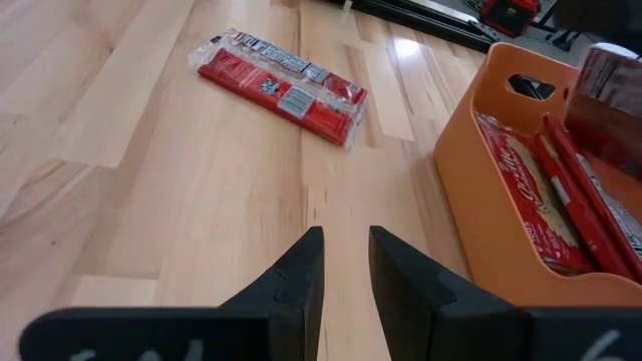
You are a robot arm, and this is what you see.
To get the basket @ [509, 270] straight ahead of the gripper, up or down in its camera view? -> down
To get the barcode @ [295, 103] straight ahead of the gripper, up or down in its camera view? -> up
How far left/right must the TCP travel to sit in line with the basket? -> right 121 millimeters
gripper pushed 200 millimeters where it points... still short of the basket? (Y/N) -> N
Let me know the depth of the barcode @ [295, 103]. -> 322 millimeters
